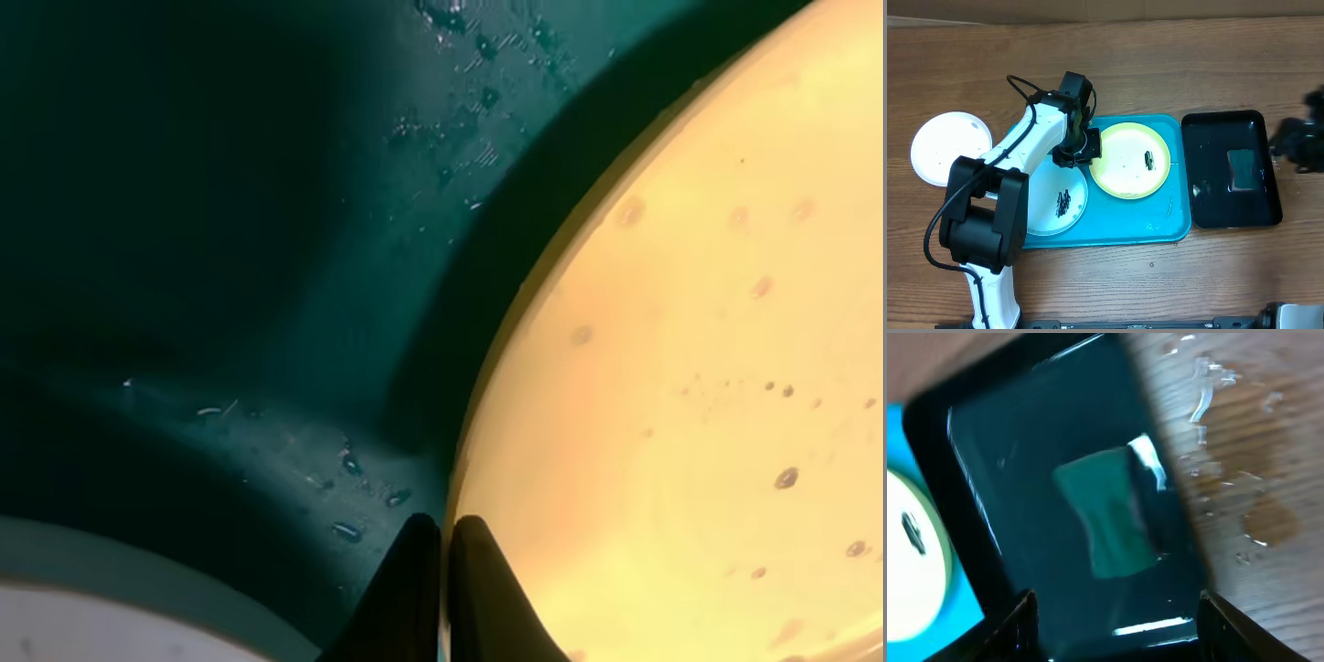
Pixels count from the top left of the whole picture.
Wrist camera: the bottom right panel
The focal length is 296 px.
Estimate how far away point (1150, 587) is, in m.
0.248
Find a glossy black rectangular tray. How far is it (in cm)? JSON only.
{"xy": [1001, 452], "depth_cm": 25.3}
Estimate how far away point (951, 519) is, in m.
0.243
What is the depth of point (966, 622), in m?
0.299
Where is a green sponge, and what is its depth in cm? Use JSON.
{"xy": [1104, 519], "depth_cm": 23.0}
